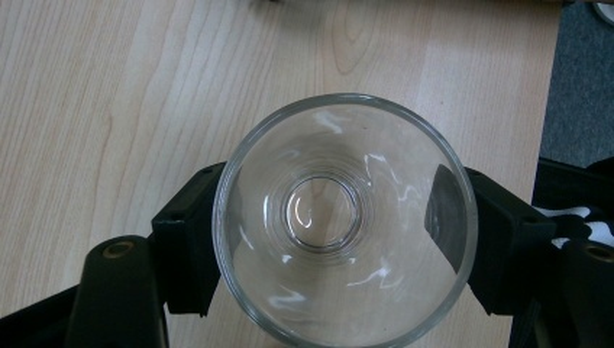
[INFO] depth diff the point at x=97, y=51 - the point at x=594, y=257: 125 mm
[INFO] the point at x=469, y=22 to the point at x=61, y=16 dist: 252 mm
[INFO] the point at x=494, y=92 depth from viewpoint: 191 mm
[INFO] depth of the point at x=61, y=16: 191 mm
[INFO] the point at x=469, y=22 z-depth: 194 mm
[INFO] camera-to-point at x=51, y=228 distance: 180 mm
